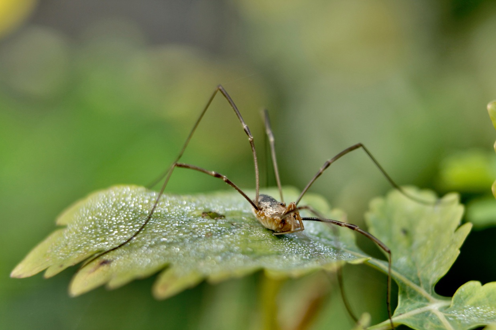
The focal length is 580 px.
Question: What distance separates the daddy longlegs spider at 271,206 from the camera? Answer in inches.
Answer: 3.0 inches

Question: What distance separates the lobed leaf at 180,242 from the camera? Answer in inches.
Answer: 2.1 inches

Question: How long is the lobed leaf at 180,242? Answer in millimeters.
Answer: 33 millimeters

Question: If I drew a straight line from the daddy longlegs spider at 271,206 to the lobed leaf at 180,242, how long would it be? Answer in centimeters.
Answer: 2.4 centimeters

